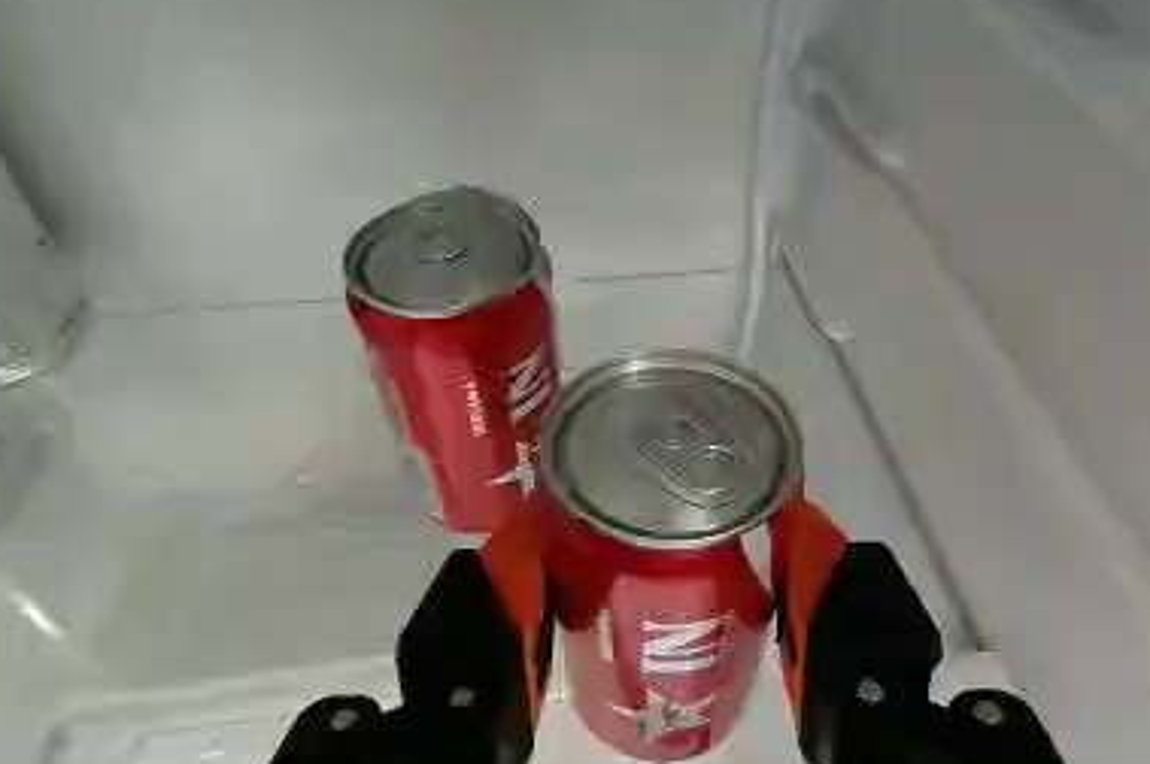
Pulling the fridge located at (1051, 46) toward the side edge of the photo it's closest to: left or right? right
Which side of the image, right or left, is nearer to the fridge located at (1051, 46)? right
